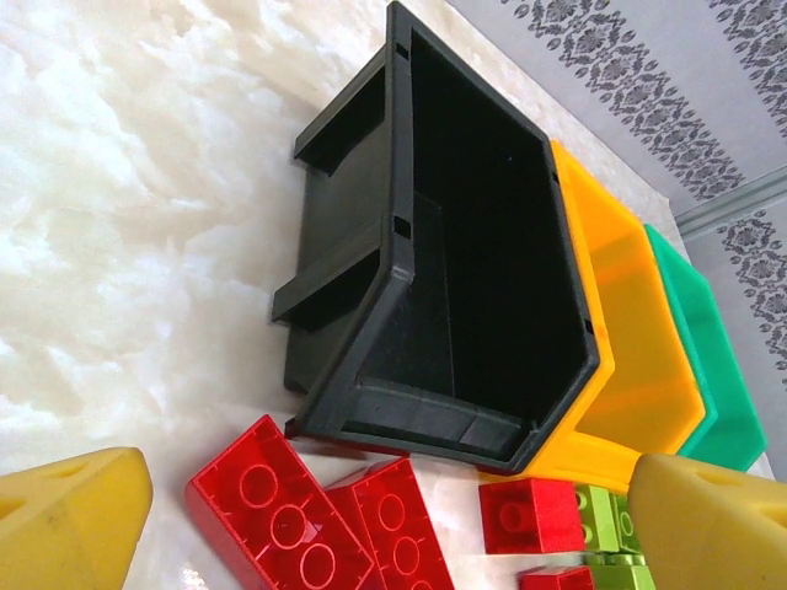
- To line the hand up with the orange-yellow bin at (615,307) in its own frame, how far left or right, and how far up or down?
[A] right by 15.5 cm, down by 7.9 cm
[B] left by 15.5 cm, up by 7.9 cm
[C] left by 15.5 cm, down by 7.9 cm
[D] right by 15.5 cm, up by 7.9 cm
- A
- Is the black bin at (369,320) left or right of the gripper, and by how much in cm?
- left by 0.6 cm
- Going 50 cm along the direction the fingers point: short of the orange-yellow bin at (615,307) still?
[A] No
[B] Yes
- A
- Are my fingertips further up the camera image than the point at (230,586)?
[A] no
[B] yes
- B
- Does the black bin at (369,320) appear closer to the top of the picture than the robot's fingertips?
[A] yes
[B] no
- A
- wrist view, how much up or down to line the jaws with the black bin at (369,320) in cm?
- up by 0.2 cm
